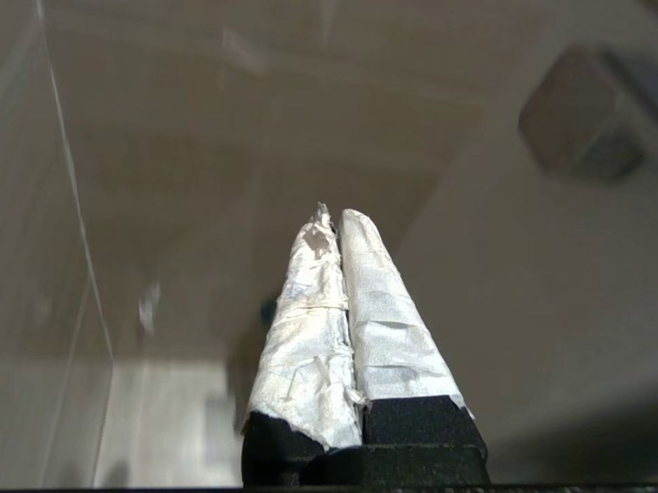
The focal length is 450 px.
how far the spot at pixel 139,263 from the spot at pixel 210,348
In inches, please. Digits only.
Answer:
9.6
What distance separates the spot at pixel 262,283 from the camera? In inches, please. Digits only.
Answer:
22.7
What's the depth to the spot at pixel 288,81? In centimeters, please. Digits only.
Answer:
35.5
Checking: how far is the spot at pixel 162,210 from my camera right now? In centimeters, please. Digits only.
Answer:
44.5
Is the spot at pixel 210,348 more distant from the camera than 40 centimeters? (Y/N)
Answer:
Y
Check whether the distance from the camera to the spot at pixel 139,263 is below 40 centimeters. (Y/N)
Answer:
N
